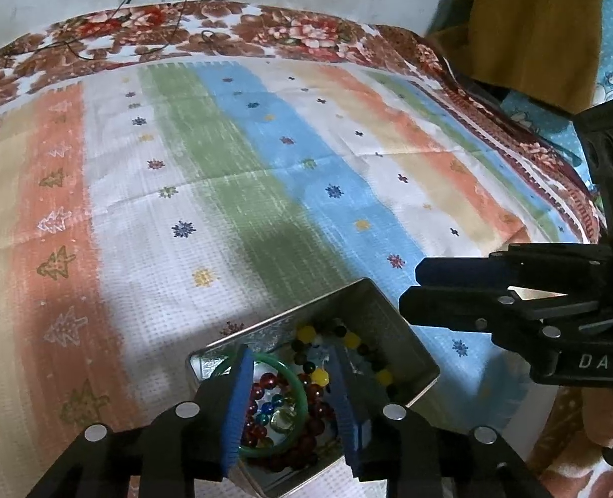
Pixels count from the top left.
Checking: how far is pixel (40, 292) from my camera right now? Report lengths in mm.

~193 mm

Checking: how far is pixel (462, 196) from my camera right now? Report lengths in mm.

~490 mm

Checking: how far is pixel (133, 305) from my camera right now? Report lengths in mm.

~219 mm

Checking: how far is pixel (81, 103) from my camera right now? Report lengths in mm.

~380 mm

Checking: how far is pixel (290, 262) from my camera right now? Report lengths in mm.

~296 mm

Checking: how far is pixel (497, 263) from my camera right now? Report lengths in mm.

~143 mm

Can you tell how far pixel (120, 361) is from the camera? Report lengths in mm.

~185 mm

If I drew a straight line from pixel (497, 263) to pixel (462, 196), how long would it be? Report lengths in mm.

~401 mm

